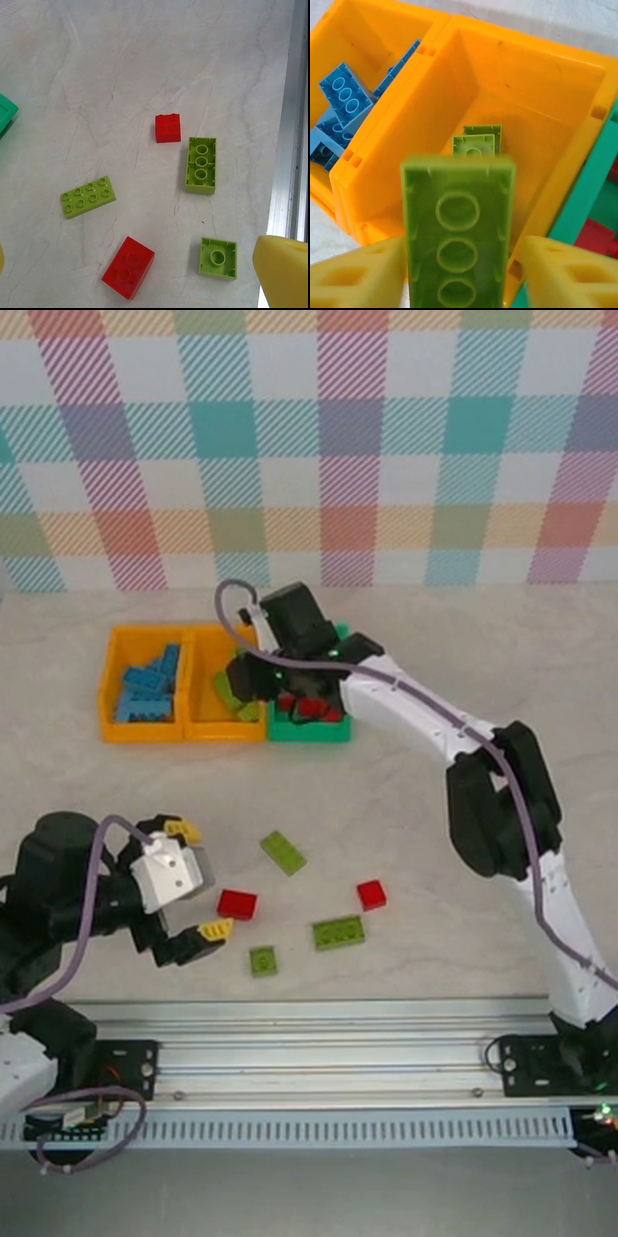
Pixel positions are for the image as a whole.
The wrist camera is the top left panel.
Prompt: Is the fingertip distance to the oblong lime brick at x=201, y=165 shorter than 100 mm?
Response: Nope

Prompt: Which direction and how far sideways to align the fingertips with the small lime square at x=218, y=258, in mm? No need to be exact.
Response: 84 right

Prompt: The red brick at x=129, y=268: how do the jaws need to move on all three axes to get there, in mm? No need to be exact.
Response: 3 right, 129 down and 98 forward

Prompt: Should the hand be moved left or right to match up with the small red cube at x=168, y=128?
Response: right

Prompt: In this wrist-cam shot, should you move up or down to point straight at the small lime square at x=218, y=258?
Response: down

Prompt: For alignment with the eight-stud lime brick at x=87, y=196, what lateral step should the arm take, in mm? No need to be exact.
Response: 46 left

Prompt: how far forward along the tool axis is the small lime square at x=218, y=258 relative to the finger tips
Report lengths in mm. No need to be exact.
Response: 96

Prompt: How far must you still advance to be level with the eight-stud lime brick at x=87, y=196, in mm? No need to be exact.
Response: 181

